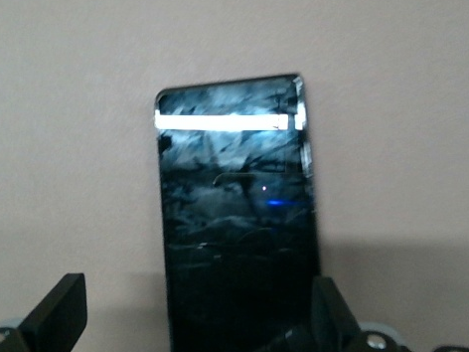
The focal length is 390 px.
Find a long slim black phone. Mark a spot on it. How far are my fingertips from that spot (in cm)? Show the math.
Where the fingertips would meet: pixel (202, 285), depth ~ 16.4 cm
Long slim black phone: pixel (241, 248), depth ~ 17.8 cm
Ahead = object depth - fingertip depth = 17.8 - 16.4 = 1.4 cm
Right of the fingertips ~ 1.7 cm
Down from the fingertips ~ -1.2 cm
Distance = sqrt(ahead**2 + right**2 + down**2) = sqrt(1.4**2 + 1.7**2 + (-1.2)**2) = 2.5 cm
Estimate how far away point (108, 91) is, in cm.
20.0
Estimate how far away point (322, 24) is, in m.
0.19
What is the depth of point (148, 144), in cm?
19.5
